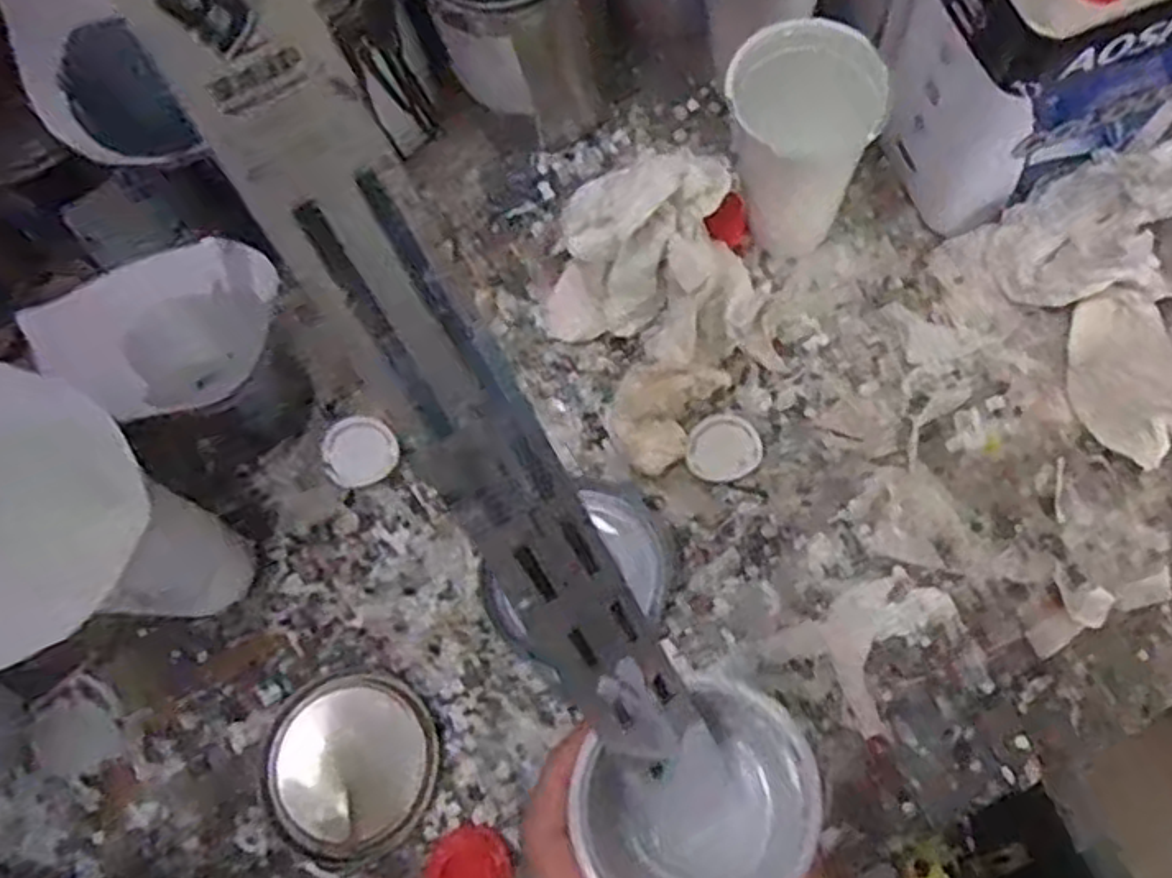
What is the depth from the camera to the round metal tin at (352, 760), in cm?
53.2
